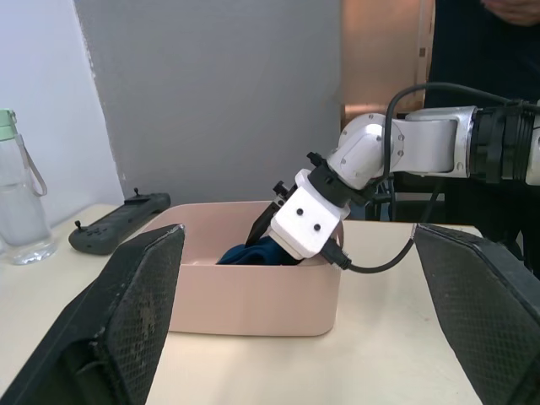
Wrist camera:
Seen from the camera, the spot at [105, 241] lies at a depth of 54.3 centimetres.
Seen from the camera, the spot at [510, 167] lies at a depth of 25.8 centimetres.
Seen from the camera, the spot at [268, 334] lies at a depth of 34.2 centimetres.
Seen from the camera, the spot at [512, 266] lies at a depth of 6.7 centimetres.
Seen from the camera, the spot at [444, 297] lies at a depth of 8.6 centimetres.
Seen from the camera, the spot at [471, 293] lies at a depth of 7.4 centimetres.
